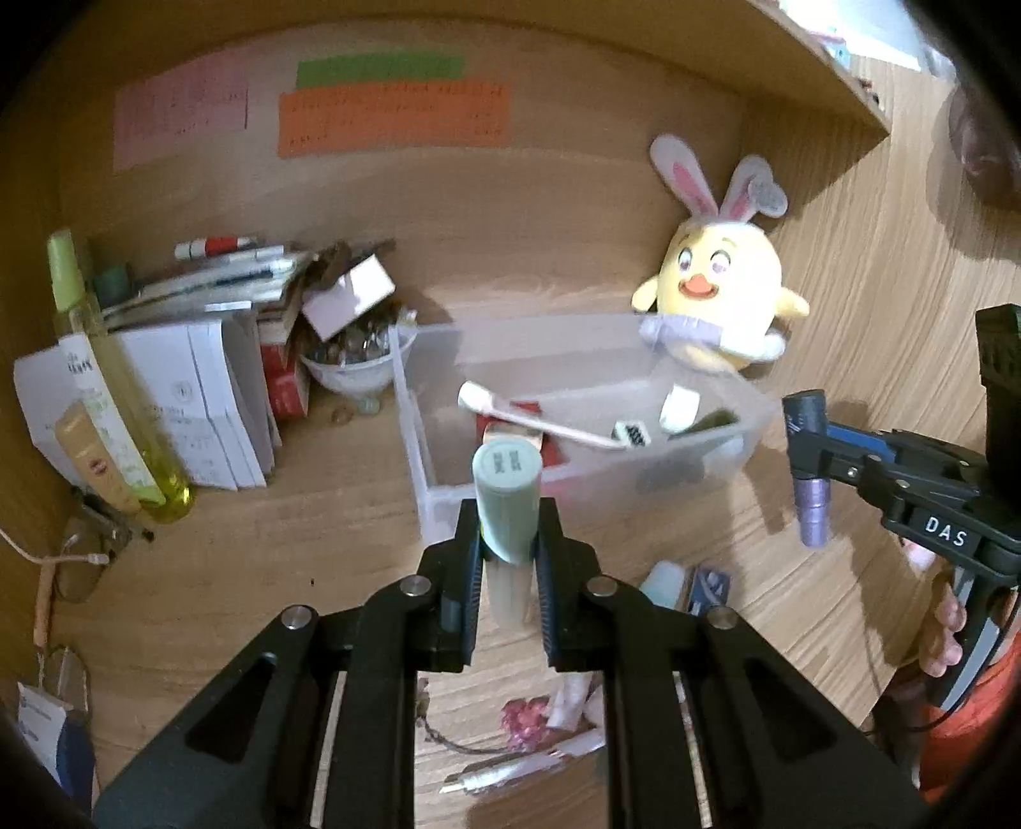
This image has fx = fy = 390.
Using top-left origin pixel coordinates, which of the yellow chick plush or the white cap near (508,464) has the maximum vertical coordinate? the white cap
If the white cap near (508,464) tows the yellow chick plush behind it, which way is the pair heading in the image, right or left? left
Which way should a virtual pan shift the view, left or right, so that the yellow chick plush drifts toward the edge? left
